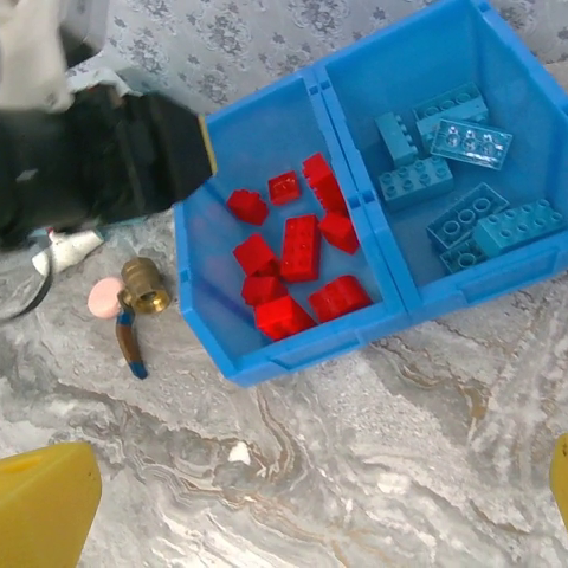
How far do the fingertips need to slide left or right to match up with the brass fitting?

Measured sideways from the fingers, the position of the brass fitting is 18 cm to the left.

Are my finger tips less than 20 cm off from the bin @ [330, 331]?

No.

How far forward along the tool axis does the brass fitting sit relative to the gripper's fingertips?

The gripper's remaining advance to be level with the brass fitting is 36 cm.

